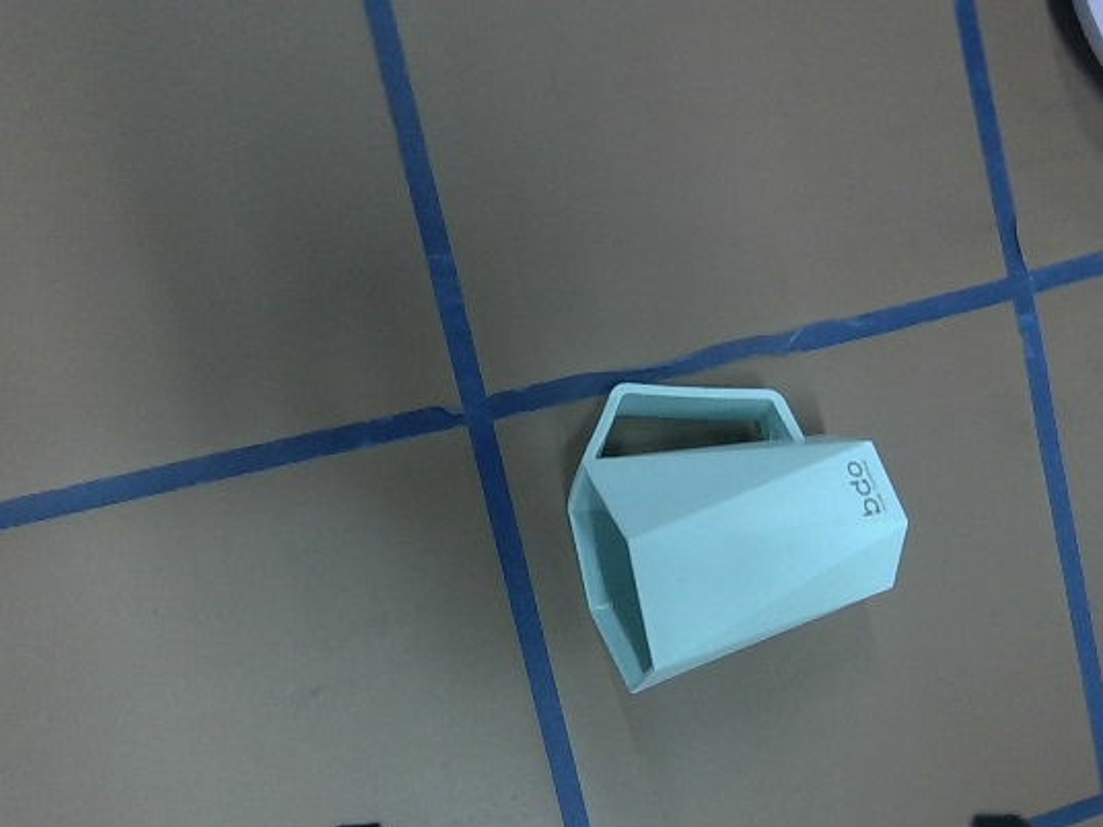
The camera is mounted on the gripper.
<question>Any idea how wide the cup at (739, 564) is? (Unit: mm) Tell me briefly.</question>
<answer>Roughly 120 mm.</answer>
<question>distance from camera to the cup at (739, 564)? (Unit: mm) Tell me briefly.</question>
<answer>Close to 316 mm.</answer>
